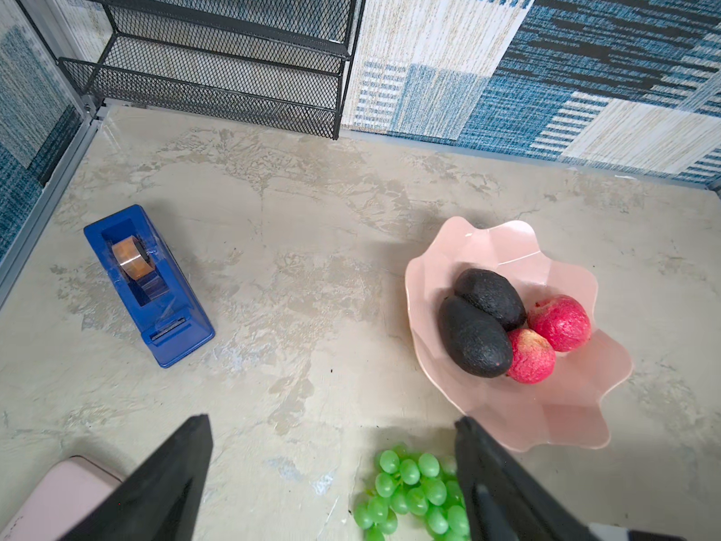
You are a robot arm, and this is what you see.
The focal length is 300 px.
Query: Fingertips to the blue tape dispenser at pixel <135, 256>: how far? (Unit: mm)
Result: Around 282 mm to the blue tape dispenser at pixel <135, 256>.
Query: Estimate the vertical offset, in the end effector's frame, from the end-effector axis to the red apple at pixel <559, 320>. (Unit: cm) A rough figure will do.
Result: The up/down offset of the red apple at pixel <559, 320> from the tool axis, in the tool frame, is 12 cm down.
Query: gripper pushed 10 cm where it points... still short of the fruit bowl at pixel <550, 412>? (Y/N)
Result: Y
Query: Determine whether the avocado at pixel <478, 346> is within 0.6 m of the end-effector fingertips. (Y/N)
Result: Y
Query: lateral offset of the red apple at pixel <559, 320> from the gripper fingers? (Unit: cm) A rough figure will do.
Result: Should be 25 cm to the right.
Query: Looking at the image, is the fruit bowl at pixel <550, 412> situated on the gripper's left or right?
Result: Pretty sure it's right.
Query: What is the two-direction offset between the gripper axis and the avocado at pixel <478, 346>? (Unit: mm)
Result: The in-plane displacement from the gripper axis to the avocado at pixel <478, 346> amounts to 157 mm to the right and 129 mm down.
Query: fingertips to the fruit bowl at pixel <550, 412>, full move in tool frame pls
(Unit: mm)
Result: In the end effector's own frame, reaching the fruit bowl at pixel <550, 412> takes a move of 238 mm to the right, 193 mm down and 159 mm forward.
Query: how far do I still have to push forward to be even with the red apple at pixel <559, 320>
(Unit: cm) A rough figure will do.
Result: 21 cm in the pointing direction.
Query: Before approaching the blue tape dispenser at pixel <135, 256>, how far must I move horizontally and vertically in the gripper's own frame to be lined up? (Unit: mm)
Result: To center the blue tape dispenser at pixel <135, 256> on the tool axis, the gripper moves 187 mm to the left and 40 mm down.
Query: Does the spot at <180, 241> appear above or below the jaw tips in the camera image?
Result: The spot at <180, 241> appears above the jaw tips in the camera image.
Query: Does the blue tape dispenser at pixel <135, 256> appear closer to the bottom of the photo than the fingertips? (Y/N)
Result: N.
